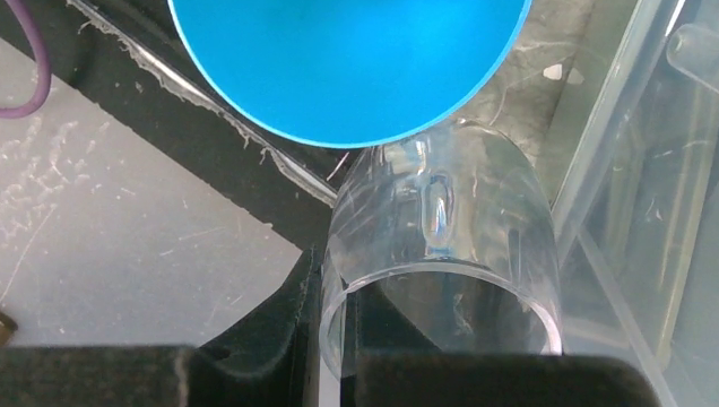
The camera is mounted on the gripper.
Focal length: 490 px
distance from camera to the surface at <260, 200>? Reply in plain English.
Estimated at 33.6 cm.

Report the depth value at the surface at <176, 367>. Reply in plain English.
Its depth is about 3.2 cm.

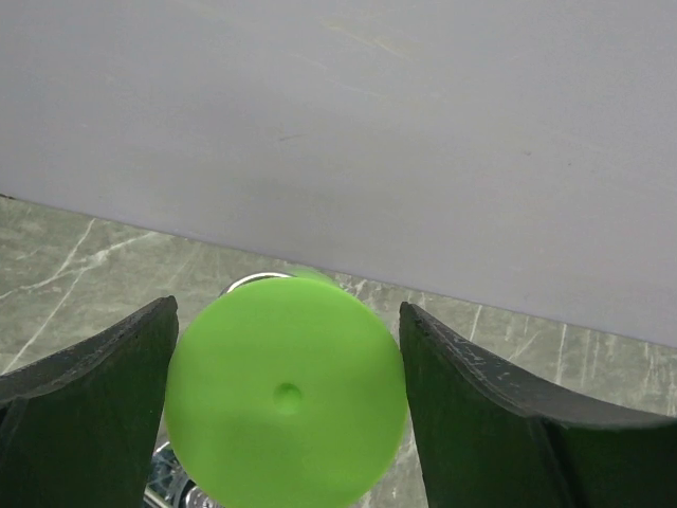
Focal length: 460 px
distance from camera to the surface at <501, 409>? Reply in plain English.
Estimated at 7.4 cm.

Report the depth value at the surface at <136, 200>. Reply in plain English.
Its depth is about 47.1 cm.

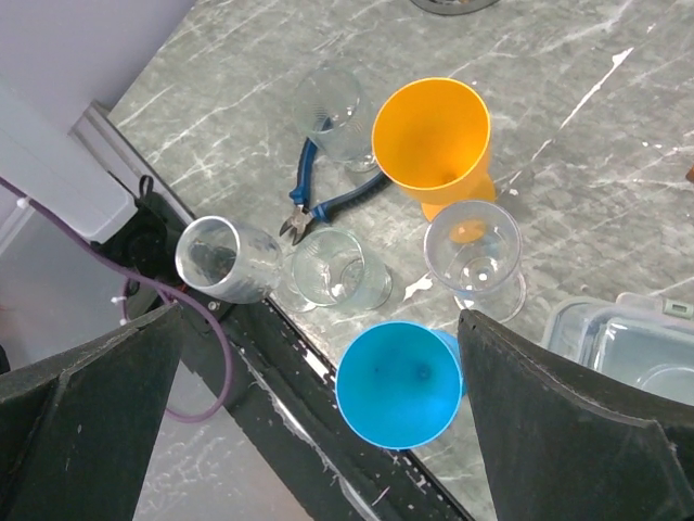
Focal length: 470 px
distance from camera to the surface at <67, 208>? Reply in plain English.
Estimated at 38.9 cm.

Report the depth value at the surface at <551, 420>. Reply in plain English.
Its depth is about 8.5 cm.

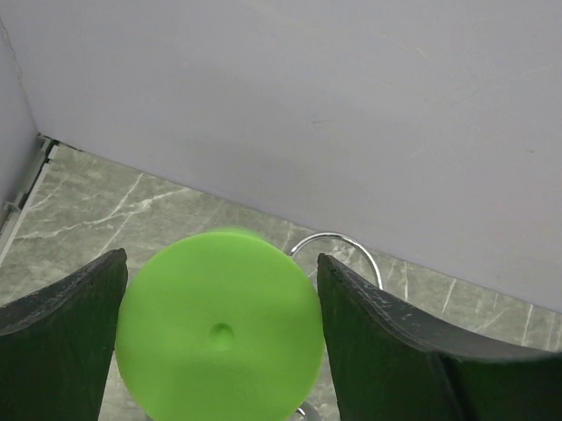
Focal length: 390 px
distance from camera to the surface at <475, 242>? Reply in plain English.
Estimated at 54.7 cm.

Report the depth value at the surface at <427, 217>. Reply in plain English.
Its depth is about 51.1 cm.

